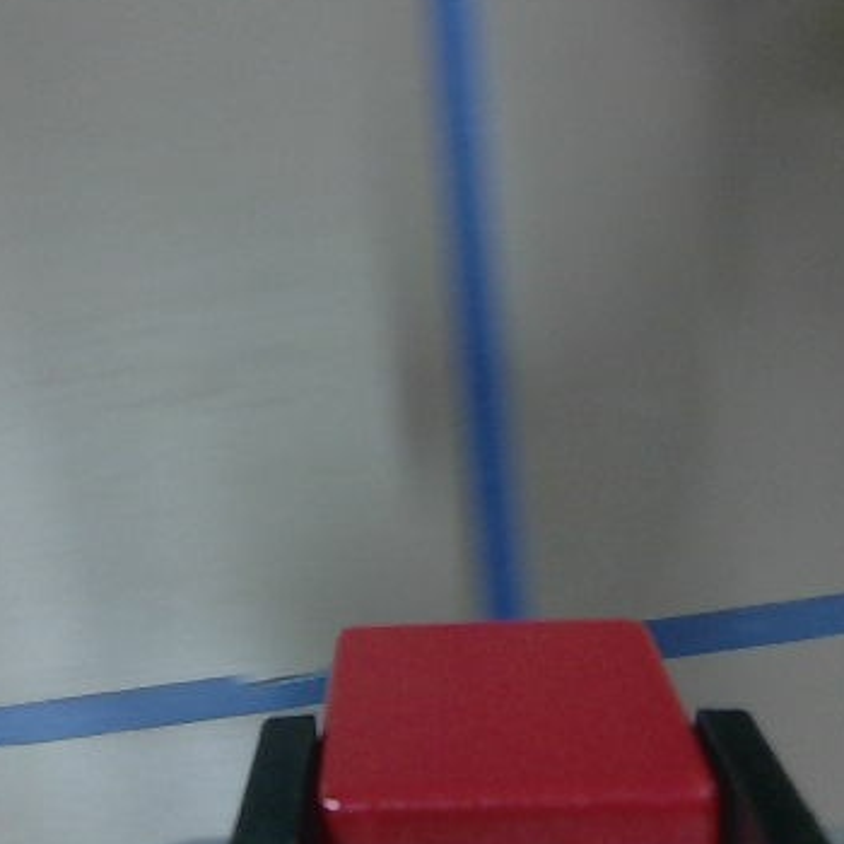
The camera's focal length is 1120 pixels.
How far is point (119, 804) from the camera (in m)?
0.272
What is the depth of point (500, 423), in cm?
26.0
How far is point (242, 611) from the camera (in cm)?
26.6
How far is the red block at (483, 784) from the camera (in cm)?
13.5
